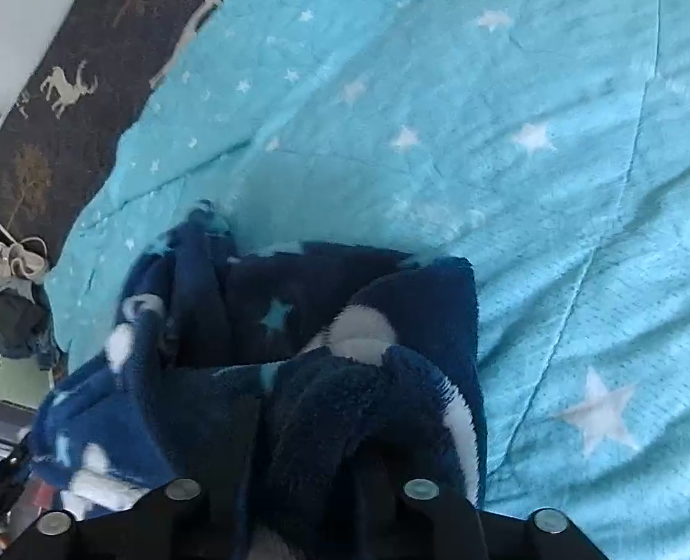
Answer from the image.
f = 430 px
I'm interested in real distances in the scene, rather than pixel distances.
How far would I have to move to get from pixel column 29, row 21 to pixel column 107, row 236 in a straight line? Answer in a sentence.
The 3D distance between pixel column 29, row 21 and pixel column 107, row 236 comes to 765mm.
Give the depth of pixel column 422, row 243 relative to the camera. Answer in a sentence.
Along the camera's viewing axis, pixel column 422, row 243 is 192mm out.
Camera-to-pixel column 29, row 21 range? Answer in a sentence.
From where the picture was taken, pixel column 29, row 21 is about 817mm away.
